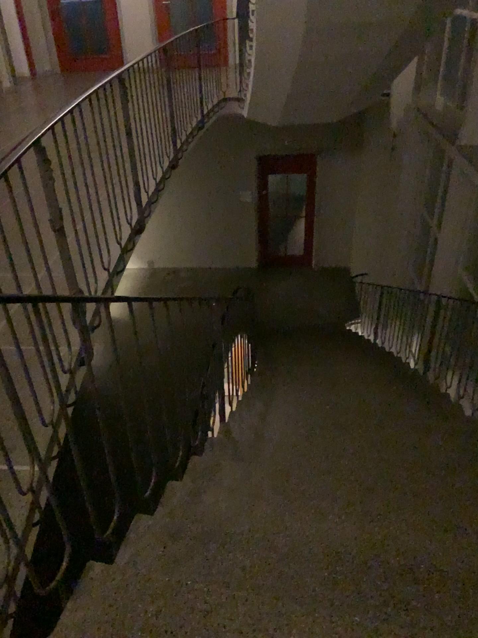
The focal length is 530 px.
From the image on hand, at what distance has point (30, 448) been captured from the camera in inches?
47.2

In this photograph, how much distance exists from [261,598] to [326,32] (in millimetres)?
4063

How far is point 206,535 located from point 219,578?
26cm

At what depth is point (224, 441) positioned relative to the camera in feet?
9.24

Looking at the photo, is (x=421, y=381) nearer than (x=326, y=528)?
No

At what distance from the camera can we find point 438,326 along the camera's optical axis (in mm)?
4770

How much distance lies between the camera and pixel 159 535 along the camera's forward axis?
1737 millimetres

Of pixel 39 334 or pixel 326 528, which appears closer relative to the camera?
pixel 39 334

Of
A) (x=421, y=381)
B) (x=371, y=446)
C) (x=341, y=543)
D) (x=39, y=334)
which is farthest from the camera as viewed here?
(x=421, y=381)

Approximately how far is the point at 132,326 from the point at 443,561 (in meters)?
1.38

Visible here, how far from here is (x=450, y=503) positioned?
2180 millimetres

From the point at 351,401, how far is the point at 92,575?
2718 mm

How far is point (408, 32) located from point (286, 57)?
1.00m

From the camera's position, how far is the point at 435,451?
2877mm

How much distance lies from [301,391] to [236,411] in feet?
2.86

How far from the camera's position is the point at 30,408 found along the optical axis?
193cm

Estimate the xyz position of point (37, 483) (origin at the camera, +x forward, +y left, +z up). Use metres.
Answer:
(1.49, 0.56, -0.48)

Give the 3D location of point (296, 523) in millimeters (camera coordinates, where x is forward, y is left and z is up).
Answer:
(1897, -209, -757)

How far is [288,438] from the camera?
2924 millimetres

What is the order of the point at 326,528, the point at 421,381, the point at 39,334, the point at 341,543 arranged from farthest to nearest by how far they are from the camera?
1. the point at 421,381
2. the point at 326,528
3. the point at 341,543
4. the point at 39,334

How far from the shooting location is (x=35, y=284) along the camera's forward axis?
1612 mm

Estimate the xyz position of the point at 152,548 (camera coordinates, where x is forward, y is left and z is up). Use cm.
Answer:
(165, 27, -74)

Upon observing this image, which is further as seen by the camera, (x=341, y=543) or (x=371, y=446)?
(x=371, y=446)
